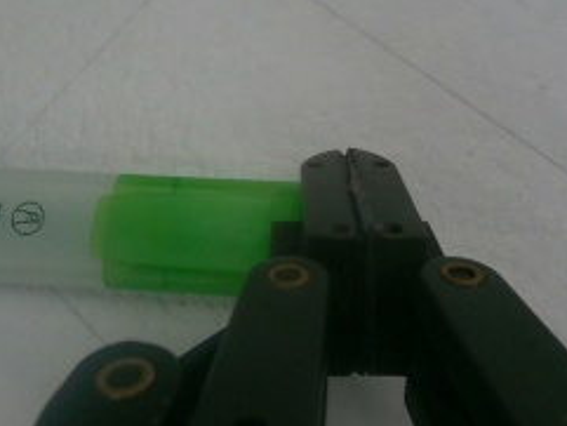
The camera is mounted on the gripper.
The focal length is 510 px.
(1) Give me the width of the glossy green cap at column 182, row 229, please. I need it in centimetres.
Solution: 1.9 centimetres
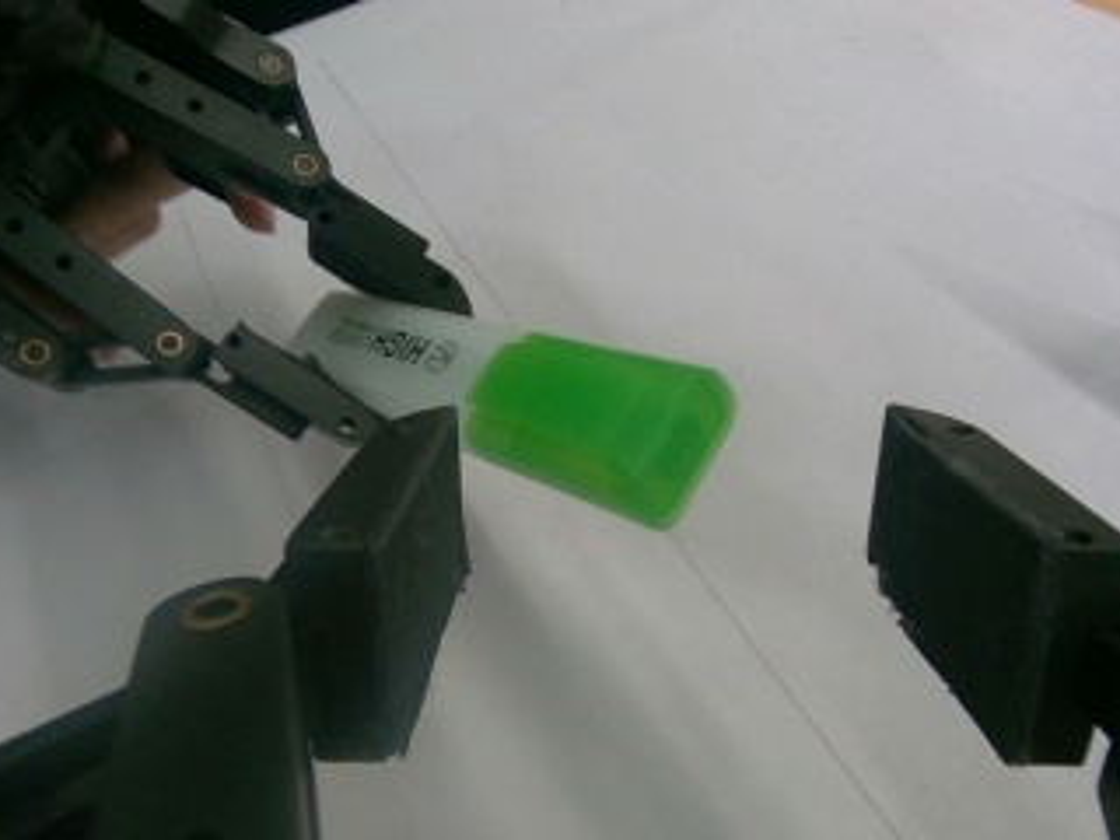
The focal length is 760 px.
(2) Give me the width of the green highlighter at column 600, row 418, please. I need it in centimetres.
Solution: 2.3 centimetres
